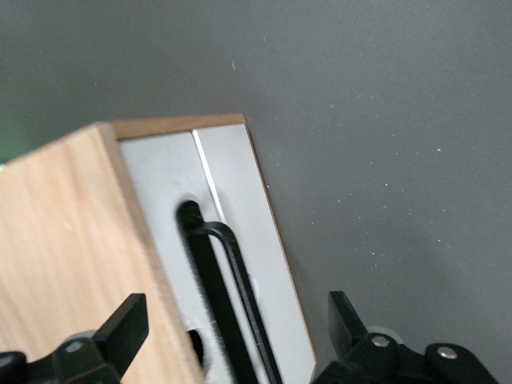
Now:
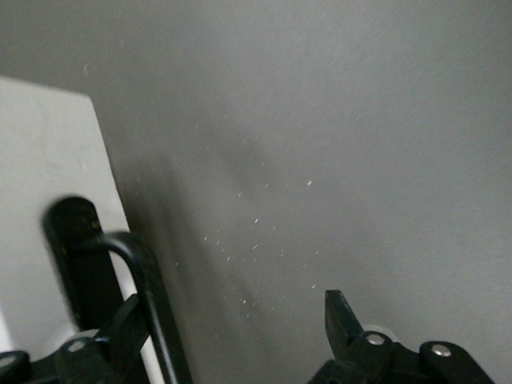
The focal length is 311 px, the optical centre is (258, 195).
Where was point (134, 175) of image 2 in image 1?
[275, 153]
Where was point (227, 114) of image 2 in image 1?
[359, 95]
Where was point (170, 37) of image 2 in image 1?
[307, 32]
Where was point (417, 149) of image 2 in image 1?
out of view
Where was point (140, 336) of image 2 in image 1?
on the gripper
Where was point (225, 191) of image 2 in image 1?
[356, 162]
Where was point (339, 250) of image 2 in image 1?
[465, 209]
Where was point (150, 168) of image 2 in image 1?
[289, 146]
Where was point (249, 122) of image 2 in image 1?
[380, 101]
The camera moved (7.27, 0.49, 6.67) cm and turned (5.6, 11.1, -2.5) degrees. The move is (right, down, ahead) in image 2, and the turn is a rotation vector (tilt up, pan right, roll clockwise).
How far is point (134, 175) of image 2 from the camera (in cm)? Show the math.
In image 1: (275, 153)
Lens distortion: small
Corrected for the turn = (275, 153) rotated by (-5.6, -11.1, 2.5) degrees = (216, 183)
Disparity in x = 216 - 134 = 82 px
Pixels from centre = 216 - 258 = -42 px
Depth = (focal length * move right - pixels from centre * move ahead) / disparity = (311 * 7.27 - (-42) * 6.67) / 82 = (2260.97 - (-280.14)) / 82 = 2541.11 / 82 = 31.0 cm
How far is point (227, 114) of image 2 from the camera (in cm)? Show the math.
In image 1: (359, 95)
Lens distortion: small
Corrected for the turn = (359, 95) rotated by (-5.6, -11.1, 2.5) degrees = (297, 134)
Disparity in x = 297 - 227 = 70 px
Pixels from centre = 297 - 258 = 39 px
Depth = (focal length * move right - pixels from centre * move ahead) / disparity = (311 * 7.27 - 39 * 6.67) / 70 = (2260.97 - 260.13) / 70 = 2000.84 / 70 = 28.6 cm
